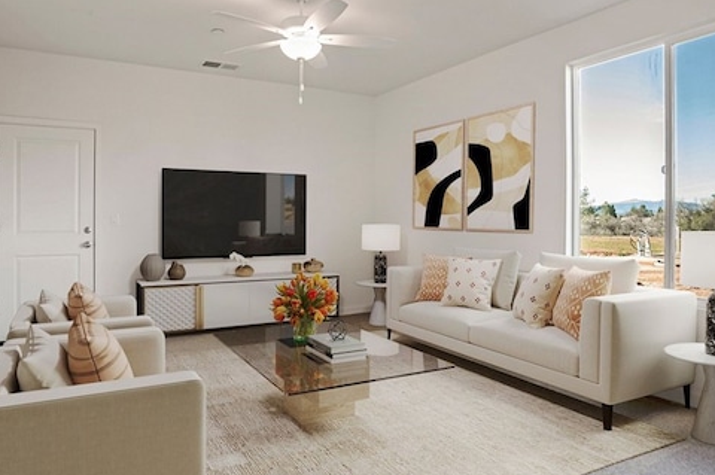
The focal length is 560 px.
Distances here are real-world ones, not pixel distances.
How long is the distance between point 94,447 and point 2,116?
446 centimetres

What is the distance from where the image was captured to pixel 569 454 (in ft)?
8.88

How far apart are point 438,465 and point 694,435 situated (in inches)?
55.8

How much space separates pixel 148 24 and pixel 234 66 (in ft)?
4.09

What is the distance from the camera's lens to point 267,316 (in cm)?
590

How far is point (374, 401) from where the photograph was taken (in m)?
3.45

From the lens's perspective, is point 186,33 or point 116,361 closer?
point 116,361

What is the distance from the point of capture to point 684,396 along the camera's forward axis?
3.47m

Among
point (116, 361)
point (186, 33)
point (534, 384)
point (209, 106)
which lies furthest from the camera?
point (209, 106)

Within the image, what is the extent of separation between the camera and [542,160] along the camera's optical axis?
461cm

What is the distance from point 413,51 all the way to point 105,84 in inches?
117

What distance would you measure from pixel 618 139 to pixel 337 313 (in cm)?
368

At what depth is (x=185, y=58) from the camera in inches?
211

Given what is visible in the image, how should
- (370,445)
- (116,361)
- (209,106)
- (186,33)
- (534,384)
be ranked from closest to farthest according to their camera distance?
(116,361) < (370,445) < (534,384) < (186,33) < (209,106)

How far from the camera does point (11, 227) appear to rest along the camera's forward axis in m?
5.05

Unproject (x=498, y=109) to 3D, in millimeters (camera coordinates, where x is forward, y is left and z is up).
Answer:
(5053, -1253, 1135)

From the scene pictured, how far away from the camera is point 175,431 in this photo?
1786mm

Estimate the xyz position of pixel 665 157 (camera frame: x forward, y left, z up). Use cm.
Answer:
(380, -206, 53)

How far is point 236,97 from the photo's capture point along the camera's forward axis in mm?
6082

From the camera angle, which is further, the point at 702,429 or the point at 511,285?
the point at 511,285

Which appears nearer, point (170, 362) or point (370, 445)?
point (370, 445)

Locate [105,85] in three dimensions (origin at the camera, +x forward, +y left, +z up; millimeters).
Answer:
(5454, 2440, 1462)

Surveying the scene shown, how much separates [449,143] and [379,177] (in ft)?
4.60
